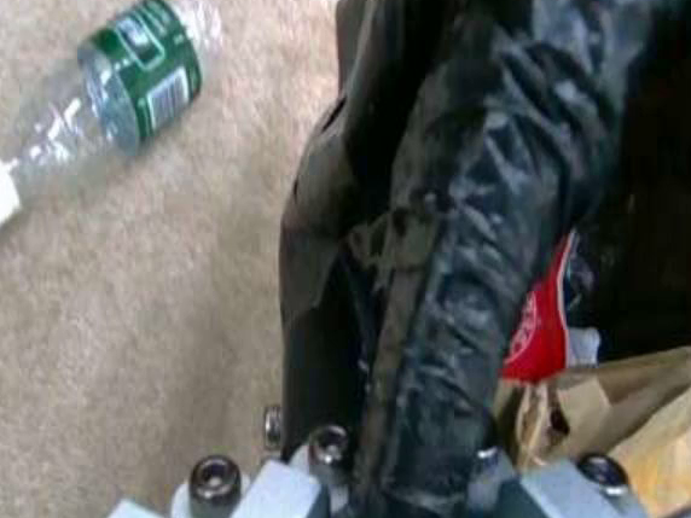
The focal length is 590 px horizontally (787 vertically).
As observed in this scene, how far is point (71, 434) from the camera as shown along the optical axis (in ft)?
1.06

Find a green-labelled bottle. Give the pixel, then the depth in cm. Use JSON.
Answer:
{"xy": [92, 109], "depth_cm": 35.3}

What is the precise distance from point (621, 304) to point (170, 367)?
0.824 feet

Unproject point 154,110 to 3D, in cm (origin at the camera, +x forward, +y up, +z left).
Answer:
(36.9, 7.0, 12.1)

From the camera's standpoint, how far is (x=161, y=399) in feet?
1.14

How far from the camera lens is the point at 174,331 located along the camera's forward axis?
0.37 metres

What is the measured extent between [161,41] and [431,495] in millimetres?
338

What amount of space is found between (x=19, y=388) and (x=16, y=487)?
4.2 cm

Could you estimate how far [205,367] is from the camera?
14.43 inches

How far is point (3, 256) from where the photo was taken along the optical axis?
0.34m

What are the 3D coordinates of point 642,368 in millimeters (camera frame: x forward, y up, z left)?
(234, -32, -115)

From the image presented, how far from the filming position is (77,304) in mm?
349

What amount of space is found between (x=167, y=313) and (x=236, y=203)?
81mm

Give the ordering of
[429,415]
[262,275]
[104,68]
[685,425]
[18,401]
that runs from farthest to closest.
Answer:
[262,275] > [104,68] > [18,401] > [685,425] > [429,415]

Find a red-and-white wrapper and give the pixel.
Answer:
(541,325)

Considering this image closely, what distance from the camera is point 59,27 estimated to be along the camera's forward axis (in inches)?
16.13

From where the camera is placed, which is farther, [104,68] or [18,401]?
[104,68]

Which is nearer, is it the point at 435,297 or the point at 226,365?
the point at 435,297

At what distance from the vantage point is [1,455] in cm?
30.6

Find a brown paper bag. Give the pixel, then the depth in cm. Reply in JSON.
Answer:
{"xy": [649, 411], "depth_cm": 22.9}
